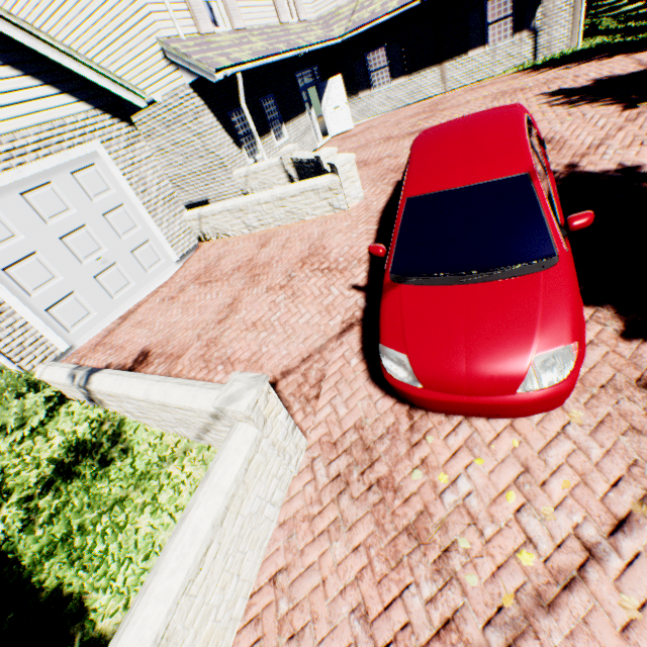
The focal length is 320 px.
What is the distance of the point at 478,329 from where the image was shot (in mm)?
3006

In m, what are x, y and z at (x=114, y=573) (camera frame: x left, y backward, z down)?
(2.43, -3.76, 2.91)

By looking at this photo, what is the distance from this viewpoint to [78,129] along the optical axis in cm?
670

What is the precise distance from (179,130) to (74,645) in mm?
11595

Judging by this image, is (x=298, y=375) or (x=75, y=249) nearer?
(x=298, y=375)

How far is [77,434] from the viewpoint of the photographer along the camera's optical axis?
209 inches

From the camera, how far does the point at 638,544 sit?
2.43 m

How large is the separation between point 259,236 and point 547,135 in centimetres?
639

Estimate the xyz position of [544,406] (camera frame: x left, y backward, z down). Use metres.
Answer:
(-1.98, -2.90, 0.75)

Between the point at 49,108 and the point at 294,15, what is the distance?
39.5ft

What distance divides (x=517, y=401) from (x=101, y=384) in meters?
5.27

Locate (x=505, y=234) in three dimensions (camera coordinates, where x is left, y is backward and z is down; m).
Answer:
(-1.83, -3.24, -0.90)

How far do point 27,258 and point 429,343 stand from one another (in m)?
7.29

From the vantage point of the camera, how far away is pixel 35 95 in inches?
240

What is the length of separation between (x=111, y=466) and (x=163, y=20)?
10581 millimetres

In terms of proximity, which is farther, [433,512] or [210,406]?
[210,406]

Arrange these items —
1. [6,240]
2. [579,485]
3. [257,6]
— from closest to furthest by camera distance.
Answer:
[579,485] < [6,240] < [257,6]

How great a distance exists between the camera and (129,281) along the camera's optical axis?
25.1 ft

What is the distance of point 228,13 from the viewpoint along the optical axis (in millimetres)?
10125

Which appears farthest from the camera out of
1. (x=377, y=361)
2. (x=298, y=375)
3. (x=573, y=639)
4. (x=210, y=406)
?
(x=298, y=375)

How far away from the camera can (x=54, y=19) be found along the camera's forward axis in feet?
30.0

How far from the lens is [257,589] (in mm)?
3215
